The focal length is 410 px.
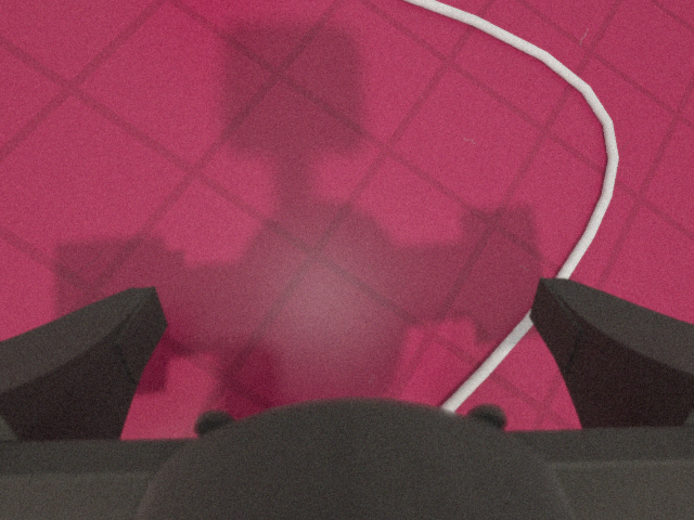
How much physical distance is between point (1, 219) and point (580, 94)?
0.713 feet

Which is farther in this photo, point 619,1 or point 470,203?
point 619,1

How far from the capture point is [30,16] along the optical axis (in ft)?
0.447

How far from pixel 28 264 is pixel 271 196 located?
0.075m

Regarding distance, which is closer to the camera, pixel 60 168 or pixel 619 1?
pixel 60 168

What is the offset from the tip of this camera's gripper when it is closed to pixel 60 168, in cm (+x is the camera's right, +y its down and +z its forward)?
(-9.1, -4.0, 2.2)

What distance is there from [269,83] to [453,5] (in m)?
0.087

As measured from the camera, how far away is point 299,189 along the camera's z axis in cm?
14.2

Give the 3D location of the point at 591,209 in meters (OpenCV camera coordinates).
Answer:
(0.098, -0.020, 0.163)

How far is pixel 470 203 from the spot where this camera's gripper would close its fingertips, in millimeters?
73

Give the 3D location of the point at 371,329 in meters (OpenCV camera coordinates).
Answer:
(0.008, 0.024, 0.137)

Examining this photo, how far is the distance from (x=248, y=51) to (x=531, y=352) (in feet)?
0.491

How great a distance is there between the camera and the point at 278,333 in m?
0.131

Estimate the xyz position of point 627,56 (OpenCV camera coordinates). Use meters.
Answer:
(0.125, -0.091, 0.182)

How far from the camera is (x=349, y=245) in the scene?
0.463 ft

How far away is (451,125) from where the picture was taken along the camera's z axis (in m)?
0.158

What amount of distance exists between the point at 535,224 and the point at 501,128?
0.134 feet

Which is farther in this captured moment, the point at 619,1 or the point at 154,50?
the point at 619,1

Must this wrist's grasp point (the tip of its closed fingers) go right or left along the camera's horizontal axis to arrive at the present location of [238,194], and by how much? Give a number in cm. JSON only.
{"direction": "left", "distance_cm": 3.7}

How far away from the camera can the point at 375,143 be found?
0.151 meters

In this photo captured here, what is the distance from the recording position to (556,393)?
145mm

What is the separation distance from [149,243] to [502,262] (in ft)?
0.402

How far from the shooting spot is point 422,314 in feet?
0.463

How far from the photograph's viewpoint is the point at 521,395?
142mm
